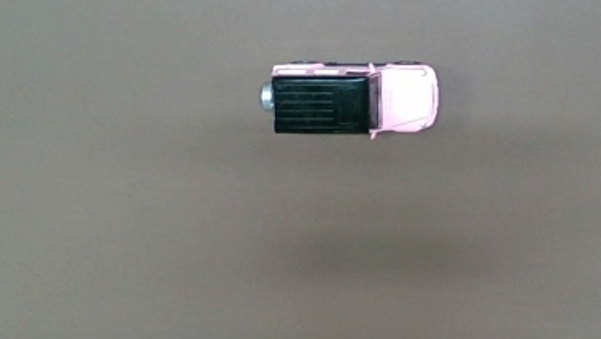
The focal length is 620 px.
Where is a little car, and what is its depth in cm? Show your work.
Location: (314, 99)
Edge pixels: (261, 98), (437, 100)
Span in pixels = √((437 − 261)² + (100 − 98)²) = 176 px
Actual span ≈ 13.2 cm
Distance from the camera = focal length × actual span / span in pixels = 620 × 13.2 / 176 = 46.5 cm
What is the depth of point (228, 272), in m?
0.541
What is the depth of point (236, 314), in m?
0.553
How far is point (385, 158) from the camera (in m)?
0.508
